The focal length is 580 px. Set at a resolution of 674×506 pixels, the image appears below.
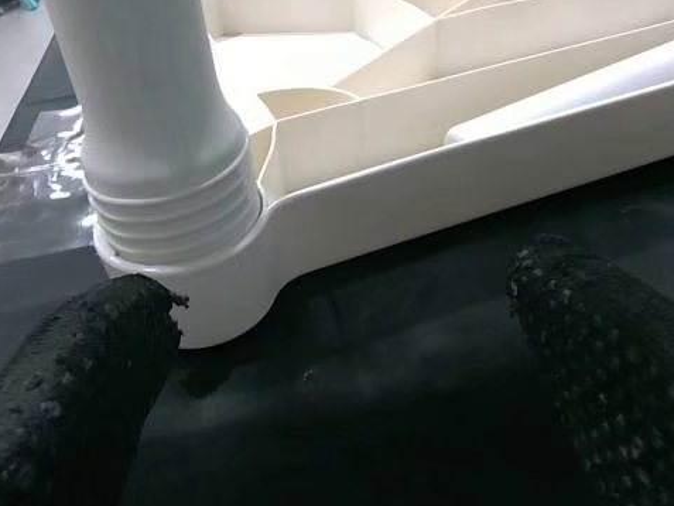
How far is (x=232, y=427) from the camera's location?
15.2 cm

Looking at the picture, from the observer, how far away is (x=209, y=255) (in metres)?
0.156

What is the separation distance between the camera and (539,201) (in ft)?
0.690

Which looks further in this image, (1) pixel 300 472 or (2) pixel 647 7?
(2) pixel 647 7

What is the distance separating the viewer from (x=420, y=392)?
158 mm

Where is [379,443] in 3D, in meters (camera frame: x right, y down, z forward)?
(0.011, 0.049, 0.149)

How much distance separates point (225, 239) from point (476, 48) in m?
0.171

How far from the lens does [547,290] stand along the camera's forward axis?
0.289ft

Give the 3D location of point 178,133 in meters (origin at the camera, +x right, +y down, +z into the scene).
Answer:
(-0.038, -0.029, 0.137)

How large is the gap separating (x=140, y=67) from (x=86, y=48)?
1.2 centimetres

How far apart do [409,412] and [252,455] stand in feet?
0.139

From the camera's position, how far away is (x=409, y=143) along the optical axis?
0.222 metres

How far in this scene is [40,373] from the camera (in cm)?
6.3

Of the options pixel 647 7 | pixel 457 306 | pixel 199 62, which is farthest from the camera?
pixel 647 7

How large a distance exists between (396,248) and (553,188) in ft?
0.196

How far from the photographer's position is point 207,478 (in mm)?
144

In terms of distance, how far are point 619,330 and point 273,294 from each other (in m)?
0.122

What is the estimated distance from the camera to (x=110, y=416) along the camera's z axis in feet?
0.234

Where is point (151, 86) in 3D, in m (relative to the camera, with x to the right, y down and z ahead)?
(-0.043, -0.038, 0.130)

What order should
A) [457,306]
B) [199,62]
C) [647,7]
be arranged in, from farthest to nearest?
[647,7], [457,306], [199,62]

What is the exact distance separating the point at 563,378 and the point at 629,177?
15.7 cm

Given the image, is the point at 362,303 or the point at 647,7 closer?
the point at 362,303
